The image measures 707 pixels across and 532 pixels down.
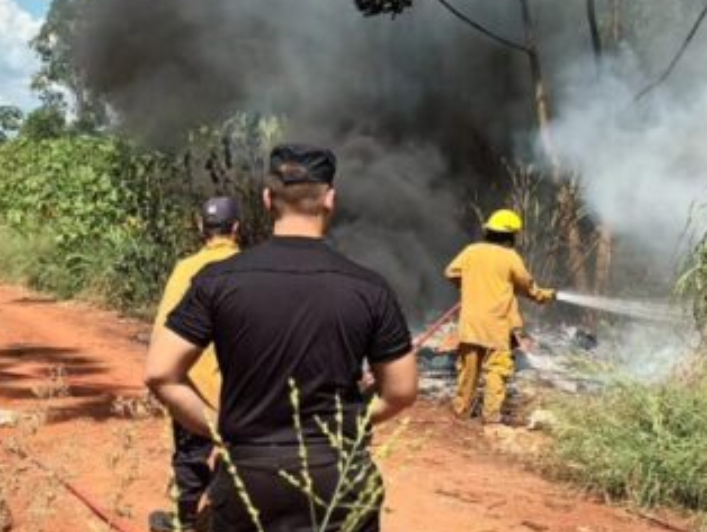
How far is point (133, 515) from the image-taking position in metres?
5.36

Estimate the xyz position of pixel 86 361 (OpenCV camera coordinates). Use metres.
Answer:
(-2.15, 0.77, 9.64)

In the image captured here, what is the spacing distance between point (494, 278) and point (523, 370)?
6.23 feet

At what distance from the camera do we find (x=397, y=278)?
1246 cm

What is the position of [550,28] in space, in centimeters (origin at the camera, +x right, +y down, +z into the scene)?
(208, -252, 1286)

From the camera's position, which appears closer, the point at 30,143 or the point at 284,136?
the point at 284,136

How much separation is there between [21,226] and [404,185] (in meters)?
7.59

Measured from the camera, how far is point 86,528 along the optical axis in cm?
521

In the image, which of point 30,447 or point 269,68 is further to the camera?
point 269,68

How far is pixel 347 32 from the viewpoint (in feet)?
44.2

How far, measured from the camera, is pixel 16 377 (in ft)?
29.0

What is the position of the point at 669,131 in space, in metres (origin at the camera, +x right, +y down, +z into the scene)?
(2.85, -1.21, 11.00)

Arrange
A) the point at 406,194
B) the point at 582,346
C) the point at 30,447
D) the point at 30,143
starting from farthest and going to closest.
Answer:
1. the point at 30,143
2. the point at 406,194
3. the point at 582,346
4. the point at 30,447

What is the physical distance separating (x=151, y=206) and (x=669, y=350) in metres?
6.76

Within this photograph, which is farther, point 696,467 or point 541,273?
point 541,273

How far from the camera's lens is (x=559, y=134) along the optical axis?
37.2 feet

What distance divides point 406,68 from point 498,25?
1.13 m

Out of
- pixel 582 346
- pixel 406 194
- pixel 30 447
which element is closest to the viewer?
pixel 30 447

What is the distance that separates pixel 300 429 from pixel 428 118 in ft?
35.8

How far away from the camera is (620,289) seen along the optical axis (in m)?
11.1

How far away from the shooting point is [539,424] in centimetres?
751

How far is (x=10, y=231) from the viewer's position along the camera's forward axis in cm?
1765

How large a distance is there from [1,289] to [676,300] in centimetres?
947
